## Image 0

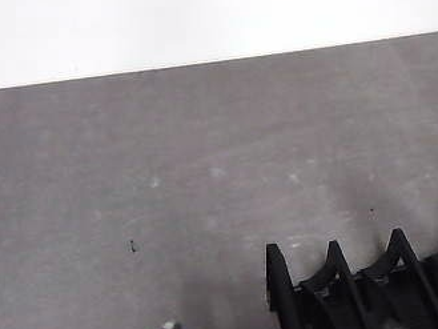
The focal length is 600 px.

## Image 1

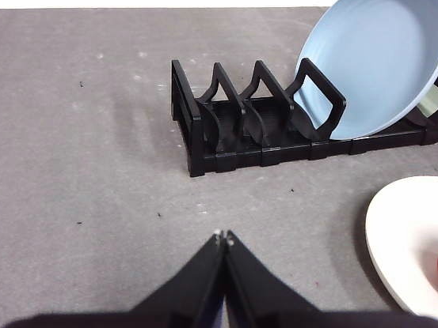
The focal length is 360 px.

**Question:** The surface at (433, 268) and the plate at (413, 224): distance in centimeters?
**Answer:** 4.9

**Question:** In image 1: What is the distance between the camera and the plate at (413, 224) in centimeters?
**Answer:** 36.1

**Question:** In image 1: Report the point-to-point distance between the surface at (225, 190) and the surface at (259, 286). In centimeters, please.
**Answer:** 30.1

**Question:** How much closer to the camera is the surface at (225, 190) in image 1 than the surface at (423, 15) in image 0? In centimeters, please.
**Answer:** 44.0

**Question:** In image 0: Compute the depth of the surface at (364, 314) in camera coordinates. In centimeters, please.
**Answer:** 42.3

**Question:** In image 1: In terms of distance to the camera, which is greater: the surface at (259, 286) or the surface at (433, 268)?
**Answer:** surface at (433, 268)

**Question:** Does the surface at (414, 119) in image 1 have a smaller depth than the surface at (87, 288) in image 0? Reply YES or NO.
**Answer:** YES

